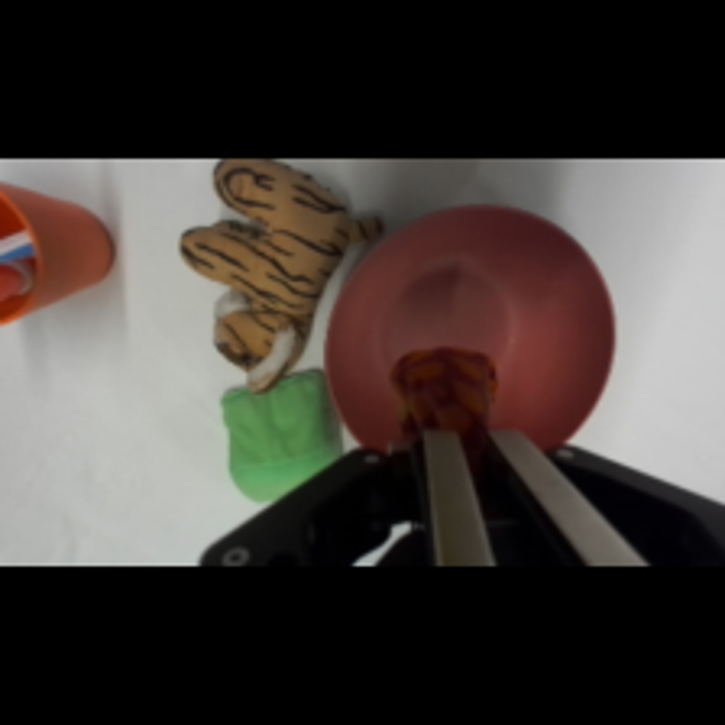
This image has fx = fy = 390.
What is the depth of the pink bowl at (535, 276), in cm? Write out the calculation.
True size ≈ 17.1 cm
Opposite edges: (328, 328), (613, 328)
Size in pixels = 613 - 328 = 285 px
Depth = focal length * true size / size in pixels = 390 * 17.1 / 285 = 23.4 cm
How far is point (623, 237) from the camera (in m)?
0.274
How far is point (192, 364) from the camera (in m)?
0.298
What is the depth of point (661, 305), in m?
0.288
